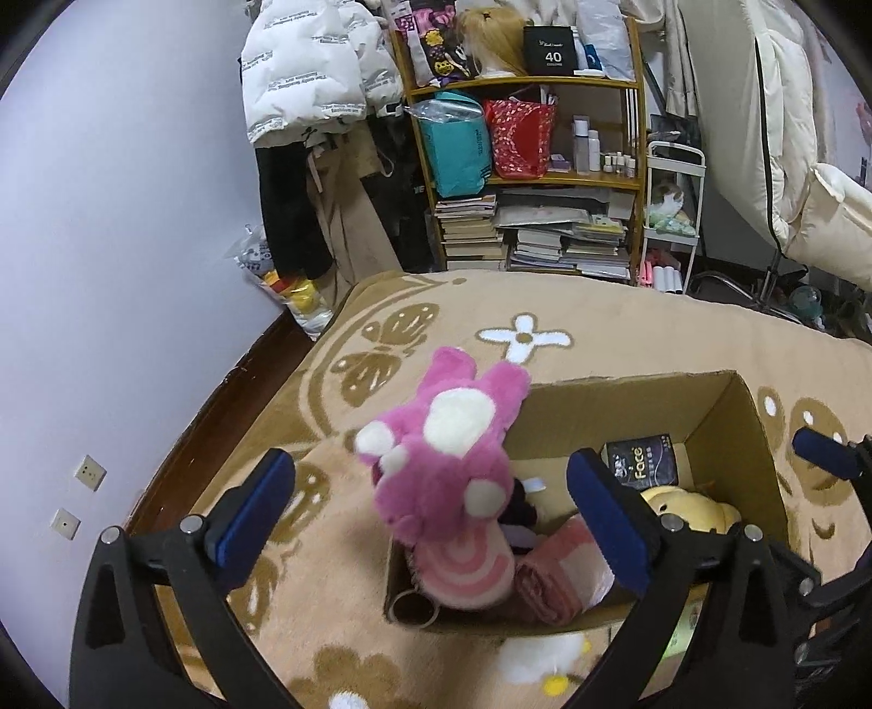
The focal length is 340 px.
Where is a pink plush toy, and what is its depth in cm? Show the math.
Location: (434, 451)
Endpoints: (357, 434), (509, 459)
Apparent span = √((509 - 357)² + (459 - 434)²) = 154 px
Physical span ≈ 7.3 cm
Distance = focal length × physical span / apparent span = 340 × 7.3 / 154 = 16.1 cm
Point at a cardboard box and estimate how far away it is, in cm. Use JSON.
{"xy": [707, 412], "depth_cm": 20.6}
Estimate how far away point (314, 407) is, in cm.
39.3
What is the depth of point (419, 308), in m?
0.496
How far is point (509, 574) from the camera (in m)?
0.135
